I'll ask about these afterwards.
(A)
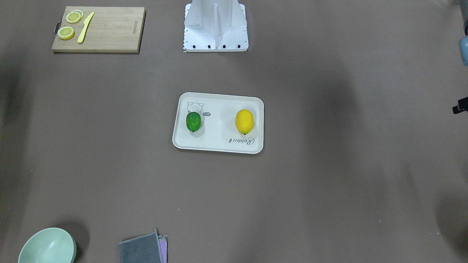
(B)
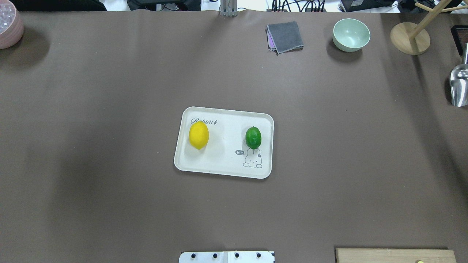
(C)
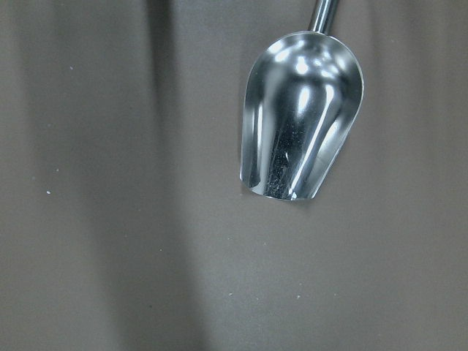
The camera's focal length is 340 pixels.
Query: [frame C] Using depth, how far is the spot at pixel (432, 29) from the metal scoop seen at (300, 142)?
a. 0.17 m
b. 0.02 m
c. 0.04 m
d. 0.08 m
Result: a
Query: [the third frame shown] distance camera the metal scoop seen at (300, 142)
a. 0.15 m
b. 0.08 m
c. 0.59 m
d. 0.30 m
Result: d
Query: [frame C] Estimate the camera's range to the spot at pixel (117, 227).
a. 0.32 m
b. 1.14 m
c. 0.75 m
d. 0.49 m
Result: a
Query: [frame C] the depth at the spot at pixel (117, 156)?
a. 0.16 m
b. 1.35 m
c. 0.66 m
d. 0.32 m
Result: d
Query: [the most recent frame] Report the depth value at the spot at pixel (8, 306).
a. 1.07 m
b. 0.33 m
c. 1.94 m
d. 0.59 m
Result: b
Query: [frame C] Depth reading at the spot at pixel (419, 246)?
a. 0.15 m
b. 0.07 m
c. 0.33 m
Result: c
